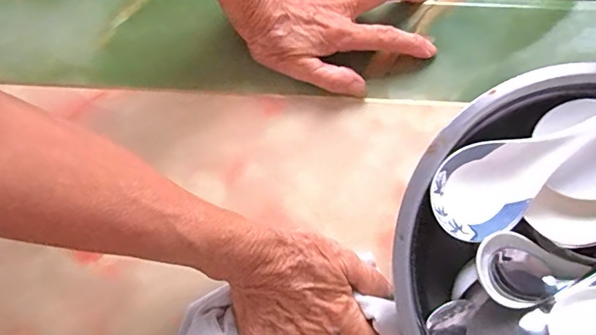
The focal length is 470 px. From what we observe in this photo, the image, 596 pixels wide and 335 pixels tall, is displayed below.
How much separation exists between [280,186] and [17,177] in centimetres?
18.4

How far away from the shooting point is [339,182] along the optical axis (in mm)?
371

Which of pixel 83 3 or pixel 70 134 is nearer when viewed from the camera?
pixel 70 134

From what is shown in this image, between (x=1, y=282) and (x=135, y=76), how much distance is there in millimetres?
187

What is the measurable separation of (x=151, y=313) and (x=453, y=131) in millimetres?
261

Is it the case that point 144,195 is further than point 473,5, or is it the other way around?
point 473,5

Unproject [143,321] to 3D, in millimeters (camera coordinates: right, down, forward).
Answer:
(-116, 117, 372)

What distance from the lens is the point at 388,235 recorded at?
35.8cm

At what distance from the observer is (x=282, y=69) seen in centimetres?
36.7

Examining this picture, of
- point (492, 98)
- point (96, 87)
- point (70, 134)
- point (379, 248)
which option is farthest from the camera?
point (96, 87)

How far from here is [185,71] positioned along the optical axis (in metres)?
0.40

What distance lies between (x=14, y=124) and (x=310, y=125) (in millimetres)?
203

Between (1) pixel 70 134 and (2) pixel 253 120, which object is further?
(2) pixel 253 120

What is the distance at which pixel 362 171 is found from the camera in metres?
0.37

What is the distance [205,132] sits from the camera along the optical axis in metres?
0.39

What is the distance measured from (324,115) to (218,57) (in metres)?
0.10

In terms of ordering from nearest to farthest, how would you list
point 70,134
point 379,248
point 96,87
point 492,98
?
point 70,134 < point 492,98 < point 379,248 < point 96,87

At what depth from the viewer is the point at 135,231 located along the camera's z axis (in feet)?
0.87

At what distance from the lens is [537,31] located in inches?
14.71

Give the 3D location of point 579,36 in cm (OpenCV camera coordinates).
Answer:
(23.0, -10.7, 36.6)

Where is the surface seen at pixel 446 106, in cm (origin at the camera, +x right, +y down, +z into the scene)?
(12.0, -4.9, 37.2)

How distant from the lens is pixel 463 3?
38.7 centimetres
